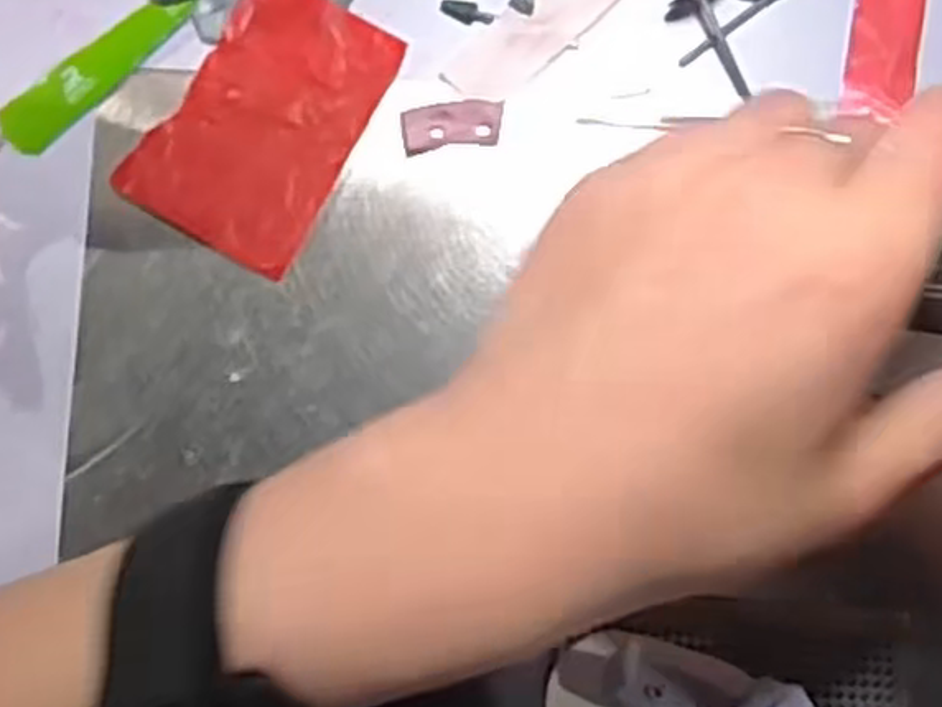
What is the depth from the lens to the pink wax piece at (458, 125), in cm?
33.3
